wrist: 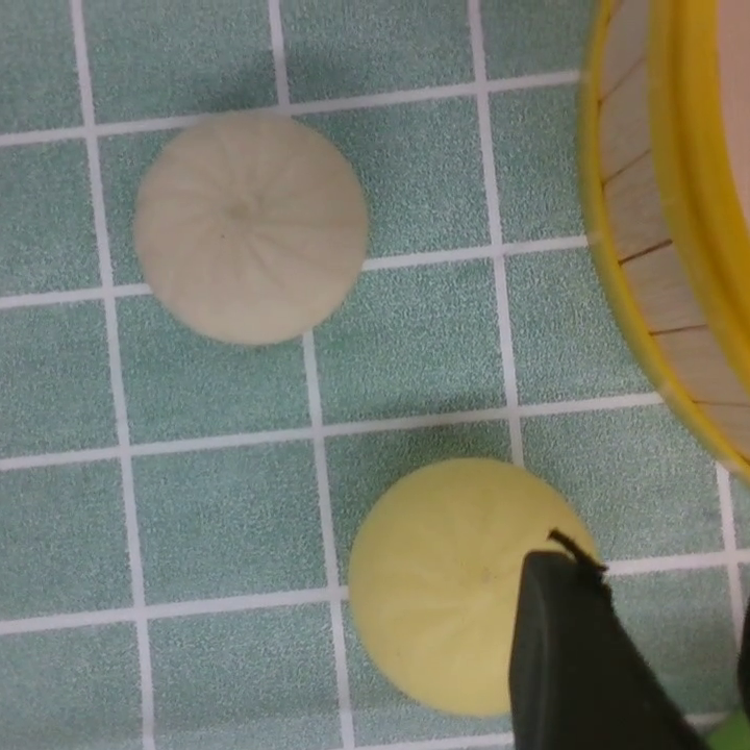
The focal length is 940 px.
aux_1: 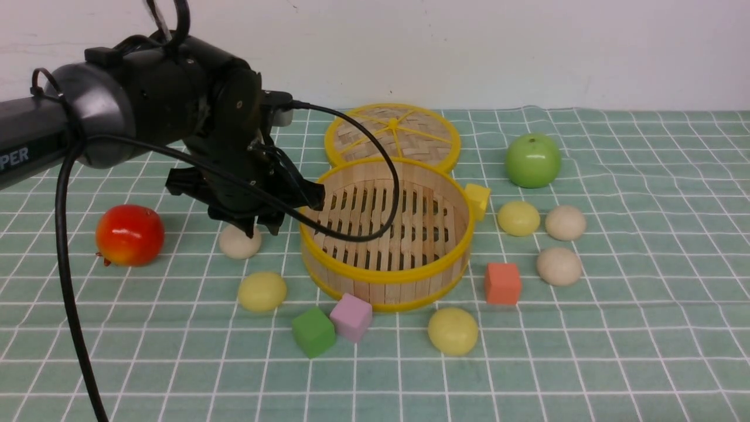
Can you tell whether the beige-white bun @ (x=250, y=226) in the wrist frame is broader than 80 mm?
No
